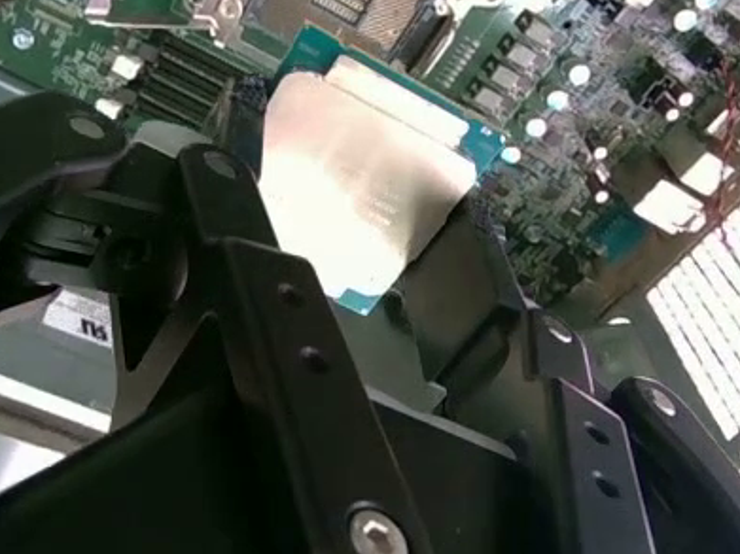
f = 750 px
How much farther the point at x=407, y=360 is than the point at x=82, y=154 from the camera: 0.219 metres.
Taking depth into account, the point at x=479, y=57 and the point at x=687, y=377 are 0.140 metres apart.
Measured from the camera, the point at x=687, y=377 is 0.286 metres away.
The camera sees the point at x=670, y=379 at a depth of 0.291 metres.
